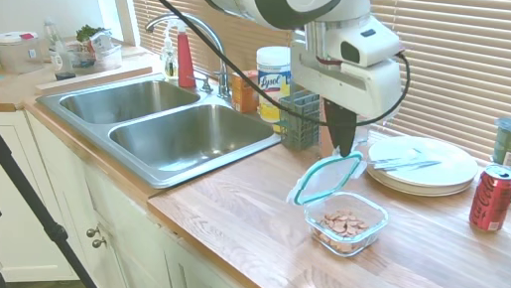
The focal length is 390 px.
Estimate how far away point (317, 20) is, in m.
0.476
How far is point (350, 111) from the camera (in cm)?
57.1
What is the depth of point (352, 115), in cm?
58.1
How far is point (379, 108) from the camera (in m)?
0.491
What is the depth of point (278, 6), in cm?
39.5
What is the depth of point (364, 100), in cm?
51.0
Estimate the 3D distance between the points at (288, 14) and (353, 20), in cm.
10.4
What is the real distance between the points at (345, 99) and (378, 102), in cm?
6.7
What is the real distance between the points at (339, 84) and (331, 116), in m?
0.073
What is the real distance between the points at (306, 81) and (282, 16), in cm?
20.1
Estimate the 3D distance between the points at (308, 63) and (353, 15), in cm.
12.7
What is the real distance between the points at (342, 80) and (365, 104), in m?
0.049
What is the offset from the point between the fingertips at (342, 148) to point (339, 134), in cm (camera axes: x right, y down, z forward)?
-0.8, -2.0, -3.0
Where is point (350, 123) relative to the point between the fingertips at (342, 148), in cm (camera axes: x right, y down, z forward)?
0.7, -3.5, -4.6
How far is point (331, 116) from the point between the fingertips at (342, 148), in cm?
6.2
